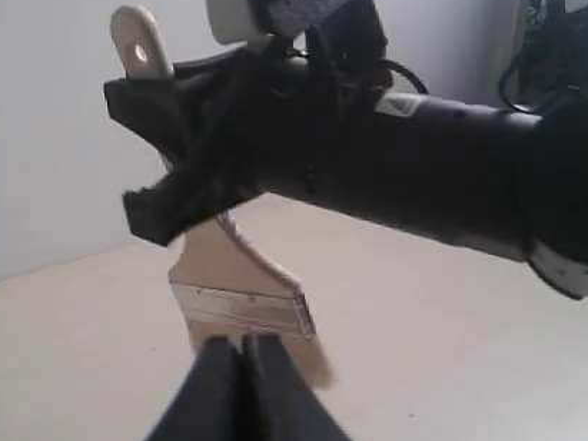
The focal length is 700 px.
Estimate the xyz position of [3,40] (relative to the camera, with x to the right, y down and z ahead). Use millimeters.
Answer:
(-283, -175, 664)

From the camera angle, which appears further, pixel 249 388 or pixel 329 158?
pixel 329 158

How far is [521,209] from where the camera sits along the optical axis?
24.7 cm

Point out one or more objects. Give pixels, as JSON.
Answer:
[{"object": "paint brush", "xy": [242, 307]}]

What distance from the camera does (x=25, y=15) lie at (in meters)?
0.672

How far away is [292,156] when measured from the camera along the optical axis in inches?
11.38

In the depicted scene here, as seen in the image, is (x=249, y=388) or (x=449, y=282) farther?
(x=449, y=282)

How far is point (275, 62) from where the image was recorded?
27.9cm

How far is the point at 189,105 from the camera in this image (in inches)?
11.82

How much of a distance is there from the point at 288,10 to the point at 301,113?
4.1 cm

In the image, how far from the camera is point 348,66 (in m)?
0.293

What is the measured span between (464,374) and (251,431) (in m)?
0.522

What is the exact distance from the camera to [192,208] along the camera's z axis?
286 millimetres

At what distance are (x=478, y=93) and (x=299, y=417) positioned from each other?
1288 mm

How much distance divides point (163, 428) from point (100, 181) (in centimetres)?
73.6

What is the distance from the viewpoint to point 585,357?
0.628 m

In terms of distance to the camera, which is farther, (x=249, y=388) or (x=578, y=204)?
(x=578, y=204)

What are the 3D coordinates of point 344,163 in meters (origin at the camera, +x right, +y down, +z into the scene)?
(0.020, -0.022, 0.281)
